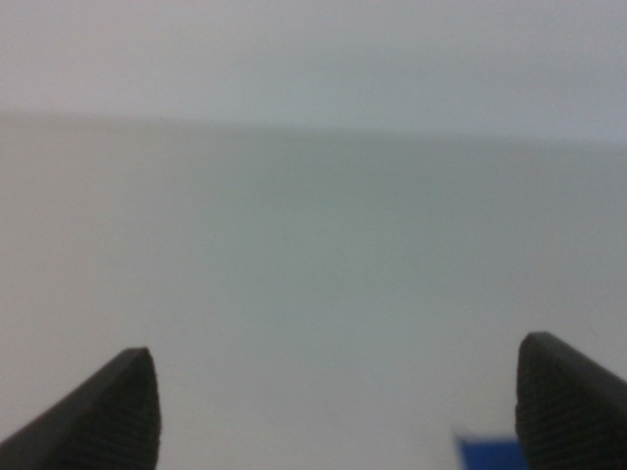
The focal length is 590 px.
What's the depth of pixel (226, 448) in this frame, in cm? 41.1 cm
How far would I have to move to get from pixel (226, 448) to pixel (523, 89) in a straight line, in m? 0.413 m
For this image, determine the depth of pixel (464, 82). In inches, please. 21.7 in
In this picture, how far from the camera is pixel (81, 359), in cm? 44.0 cm
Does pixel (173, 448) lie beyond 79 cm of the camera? Nope
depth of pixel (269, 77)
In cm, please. 54.1 cm
